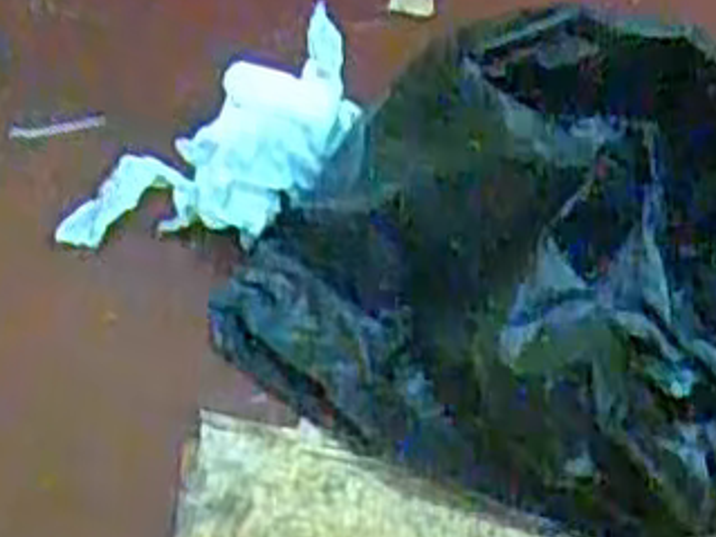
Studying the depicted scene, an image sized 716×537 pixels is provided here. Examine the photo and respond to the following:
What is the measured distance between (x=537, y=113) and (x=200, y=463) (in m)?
0.23

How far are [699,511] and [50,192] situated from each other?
392mm

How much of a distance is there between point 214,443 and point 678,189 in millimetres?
261

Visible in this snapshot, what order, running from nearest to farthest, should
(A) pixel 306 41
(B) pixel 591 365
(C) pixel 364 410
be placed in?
(B) pixel 591 365 < (C) pixel 364 410 < (A) pixel 306 41

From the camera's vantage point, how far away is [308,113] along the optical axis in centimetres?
87.0

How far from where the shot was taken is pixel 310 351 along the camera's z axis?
2.456 ft

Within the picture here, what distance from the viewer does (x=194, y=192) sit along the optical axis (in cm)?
83.1

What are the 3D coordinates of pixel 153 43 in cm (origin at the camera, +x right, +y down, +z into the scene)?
(-11.8, -13.1, 88.9)

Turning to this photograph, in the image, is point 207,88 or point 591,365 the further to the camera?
point 207,88

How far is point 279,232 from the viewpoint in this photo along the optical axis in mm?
816

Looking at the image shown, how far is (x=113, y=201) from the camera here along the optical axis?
0.84 m

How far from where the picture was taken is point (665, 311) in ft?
2.24

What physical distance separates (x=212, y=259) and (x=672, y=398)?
0.901 feet

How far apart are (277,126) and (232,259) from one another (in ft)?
0.27

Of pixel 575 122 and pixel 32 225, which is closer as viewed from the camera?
pixel 575 122

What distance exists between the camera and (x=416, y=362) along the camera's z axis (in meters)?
0.72

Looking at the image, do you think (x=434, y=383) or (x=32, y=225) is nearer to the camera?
(x=434, y=383)

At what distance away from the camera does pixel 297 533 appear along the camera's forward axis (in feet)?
2.13

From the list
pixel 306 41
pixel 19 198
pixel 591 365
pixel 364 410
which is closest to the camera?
pixel 591 365

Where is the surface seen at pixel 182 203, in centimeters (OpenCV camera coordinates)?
(-9.6, -3.6, 83.8)

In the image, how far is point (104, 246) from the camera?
33.03 inches

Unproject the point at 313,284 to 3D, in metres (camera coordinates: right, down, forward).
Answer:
(-0.023, 0.008, 0.769)

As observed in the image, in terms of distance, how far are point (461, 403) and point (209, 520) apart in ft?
0.40
